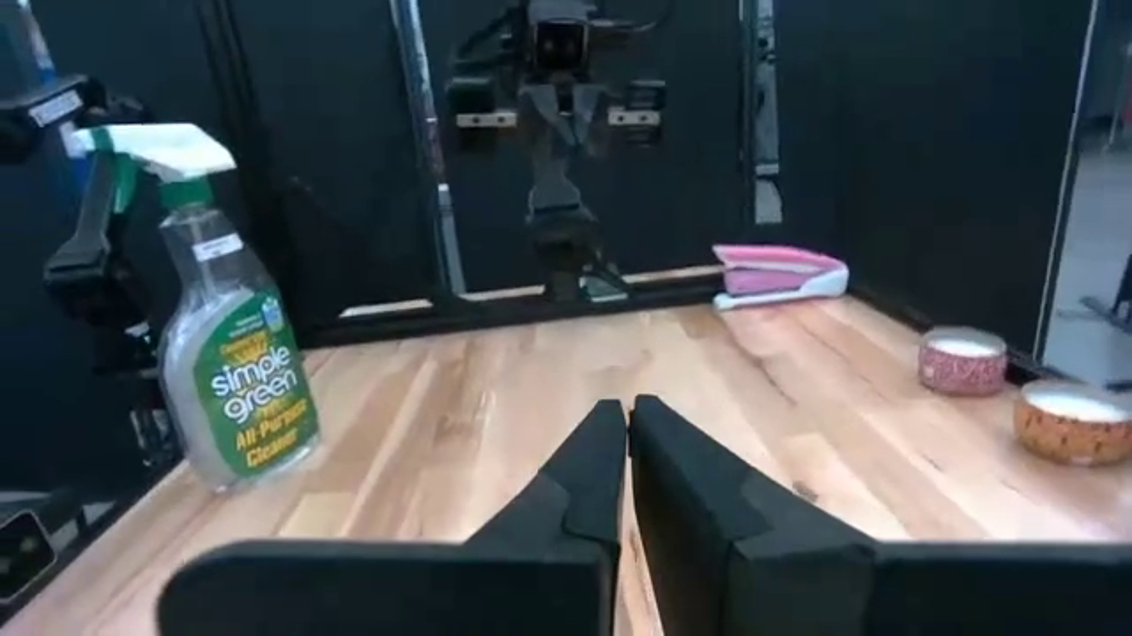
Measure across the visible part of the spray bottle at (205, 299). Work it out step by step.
Actual size ≈ 26.9 cm
Edges: (145, 124), (266, 473)
Size in pixels = sqrt((266 - 145)^2 + (473 - 124)^2) = 369 px
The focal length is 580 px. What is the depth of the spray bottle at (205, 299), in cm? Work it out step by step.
Distance = focal length * actual size / size in pixels = 580 * 26.9 / 369 = 42.3 cm
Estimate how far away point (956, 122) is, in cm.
145.6
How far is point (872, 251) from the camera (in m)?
1.552
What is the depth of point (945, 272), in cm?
158.0
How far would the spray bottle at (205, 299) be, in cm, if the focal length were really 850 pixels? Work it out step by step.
Distance = focal length * actual size / size in pixels = 850 * 26.9 / 369 = 62.0 cm
